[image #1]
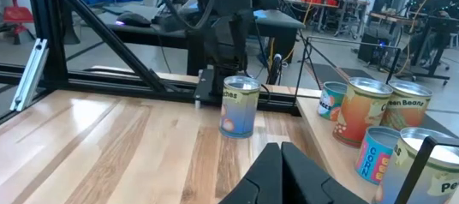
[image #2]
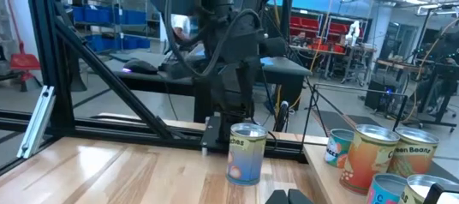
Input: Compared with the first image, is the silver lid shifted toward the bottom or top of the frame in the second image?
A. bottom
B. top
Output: A. bottom
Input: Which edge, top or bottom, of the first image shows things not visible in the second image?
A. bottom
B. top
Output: A. bottom
